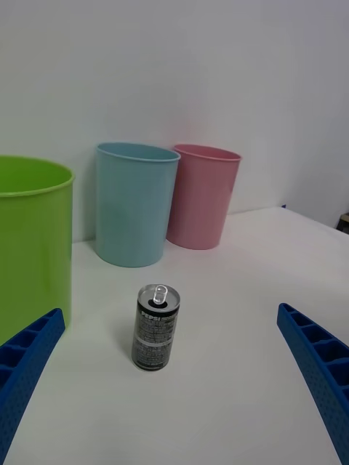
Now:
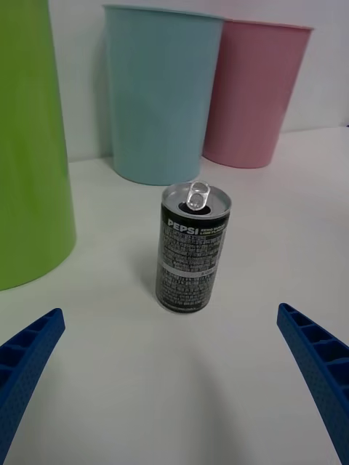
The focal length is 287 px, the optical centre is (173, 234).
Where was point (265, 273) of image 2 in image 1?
[207, 339]
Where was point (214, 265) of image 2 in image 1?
[170, 338]
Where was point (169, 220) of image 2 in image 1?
[142, 311]
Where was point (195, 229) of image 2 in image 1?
[158, 317]
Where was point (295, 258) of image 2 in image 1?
[229, 326]
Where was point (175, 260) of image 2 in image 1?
[146, 336]
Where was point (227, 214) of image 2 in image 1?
[177, 307]
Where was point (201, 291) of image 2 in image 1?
[162, 355]
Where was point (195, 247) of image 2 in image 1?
[158, 328]
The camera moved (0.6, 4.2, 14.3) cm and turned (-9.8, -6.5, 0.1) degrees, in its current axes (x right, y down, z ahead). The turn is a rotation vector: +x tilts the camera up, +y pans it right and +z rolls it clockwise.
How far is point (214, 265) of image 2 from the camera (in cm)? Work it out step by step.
Match in image 1: (170, 338)
Lens distortion: small
With the camera's turn undone = (170, 338) rotated by (9.8, 6.5, -0.1) degrees = (202, 286)
Shift in y = 286 - 265 = 21 px
Pixels from centre = 286 - 234 = 52 px
Depth = (focal length * move down - pixels from centre * move ahead) / shift = (287 * 4.2 - 52 * 14.3) / 21 = (1205.4 - 743.6) / 21 = 461.8 / 21 = 22.0 cm
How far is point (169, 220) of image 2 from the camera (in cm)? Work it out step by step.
Match in image 1: (142, 311)
Lens distortion: small
With the camera's turn undone = (142, 311) rotated by (9.8, 6.5, -0.1) degrees = (175, 260)
Shift in y = 260 - 220 = 40 px
Pixels from centre = 260 - 234 = 26 px
Depth = (focal length * move down - pixels from centre * move ahead) / shift = (287 * 4.2 - 26 * 14.3) / 40 = (1205.4 - 371.8) / 40 = 833.6 / 40 = 20.8 cm
